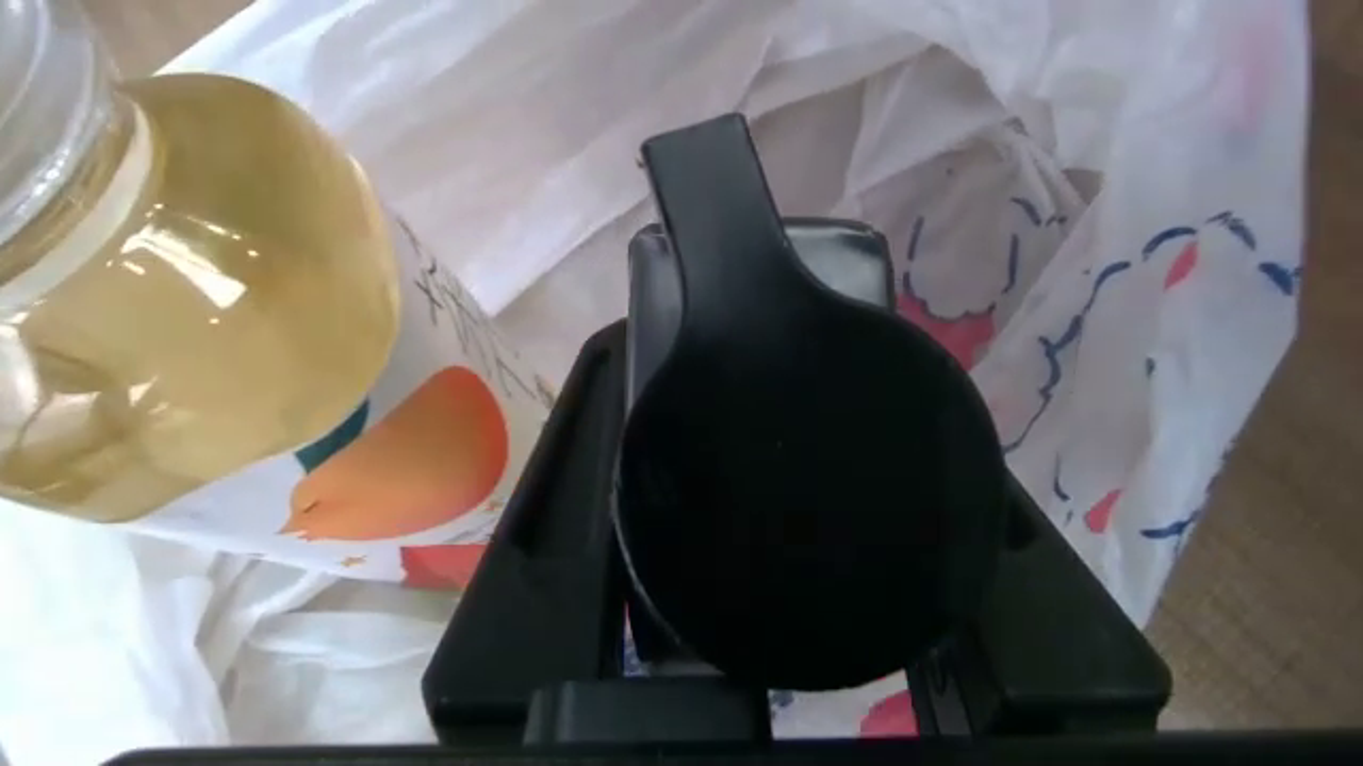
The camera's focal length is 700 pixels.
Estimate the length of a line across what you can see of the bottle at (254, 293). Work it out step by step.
Real size ≈ 7.0 cm
Edges: (204, 539), (293, 107)
Size in pixels = √((293 - 204)² + (539 - 107)²) = 441 px
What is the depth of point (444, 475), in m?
0.132
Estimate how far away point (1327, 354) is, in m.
0.207
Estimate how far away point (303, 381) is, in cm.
10.2
